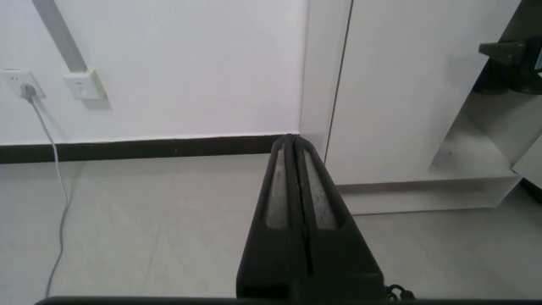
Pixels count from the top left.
Give me the range from the camera to point <313, 71>. -> About 50.4 cm
Distance of point <468, 208> from camera < 36 cm? (Y/N) -> N
how far point <445, 167> from point <468, 208> -> About 17.1 cm
Is it the case that point <377, 75> is closer to the camera than point <445, 167>? (Y/N) -> Y
